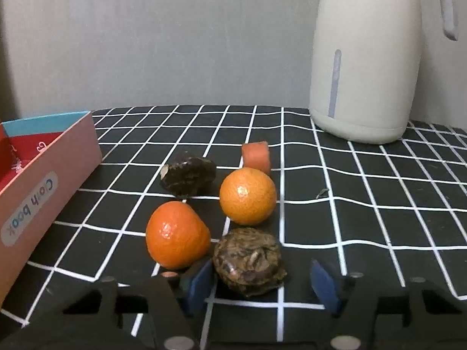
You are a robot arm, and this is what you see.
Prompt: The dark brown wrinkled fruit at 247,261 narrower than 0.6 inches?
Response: Nope

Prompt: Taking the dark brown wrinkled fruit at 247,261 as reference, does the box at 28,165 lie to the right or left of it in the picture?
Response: Left

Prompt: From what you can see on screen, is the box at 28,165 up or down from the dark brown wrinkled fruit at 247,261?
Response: Up

